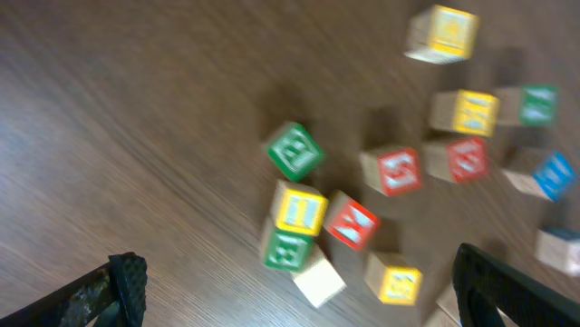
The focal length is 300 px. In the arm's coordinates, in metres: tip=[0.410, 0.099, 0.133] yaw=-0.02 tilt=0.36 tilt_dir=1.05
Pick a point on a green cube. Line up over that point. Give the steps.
Green cube: at (294, 153)
Spot straight below the gripper: (257, 180)
Gap right in the picture ~ 0.024 m
Gap up in the picture ~ 0.025 m
Picture right, in the arm's axes = (cos(yaw), sin(yaw)) = (cos(-0.02), sin(-0.02)) = (1.000, -0.020)
Picture up, in the arm's axes = (-sin(yaw), cos(yaw)) = (0.020, 1.000)
Move = gap right * picture right + gap up * picture up = 0.024 * (1.000, -0.020) + 0.025 * (0.020, 1.000) = (0.025, 0.025) m
Target = tip + move = (0.410, 0.099) + (0.025, 0.025) = (0.435, 0.124) m
Length of the move = sqrt(0.025**2 + 0.025**2) = 0.035 m
Lined up before moving (within 0.02 m)? 0.035 >= 0.02, so no
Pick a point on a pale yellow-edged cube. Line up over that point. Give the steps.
Pale yellow-edged cube: at (444, 26)
Spot straight below the gripper: (257, 180)
Gap right in the picture ~ 0.135 m
Gap up in the picture ~ 0.117 m
Picture right, in the arm's axes = (cos(yaw), sin(yaw)) = (cos(-0.02), sin(-0.02)) = (1.000, -0.020)
Picture up, in the arm's axes = (-sin(yaw), cos(yaw)) = (0.020, 1.000)
Move = gap right * picture right + gap up * picture up = 0.135 * (1.000, -0.020) + 0.117 * (0.020, 1.000) = (0.137, 0.114) m
Target = tip + move = (0.410, 0.099) + (0.137, 0.114) = (0.547, 0.213) m
Length of the move = sqrt(0.137**2 + 0.114**2) = 0.178 m
Lined up before moving (within 0.02 m)? 0.178 >= 0.02, so no
